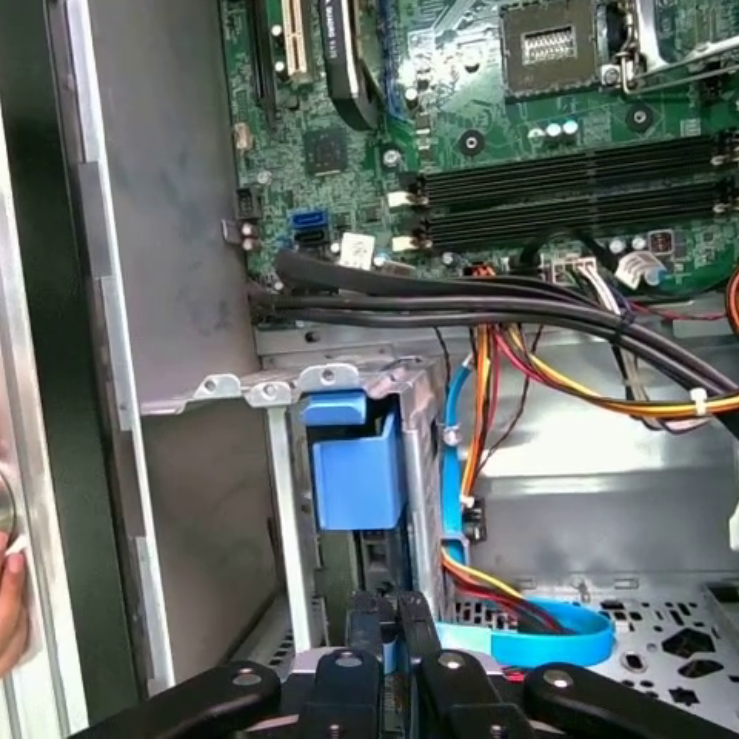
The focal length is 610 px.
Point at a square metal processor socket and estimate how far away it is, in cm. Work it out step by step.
Location: (547, 34)
Opposite edges: (502, 51), (596, 43)
Span in pixels = √((596 − 502)² + (51 − 43)²) = 94 px
Actual span ≈ 4.1 cm
Distance from the camera = focal length × actual span ÷ span in pixels = 610 × 4.1 ÷ 94 = 26.6 cm
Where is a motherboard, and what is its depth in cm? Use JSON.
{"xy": [421, 137], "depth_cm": 29.4}
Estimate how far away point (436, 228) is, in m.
0.291
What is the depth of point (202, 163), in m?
0.285
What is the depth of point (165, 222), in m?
0.250
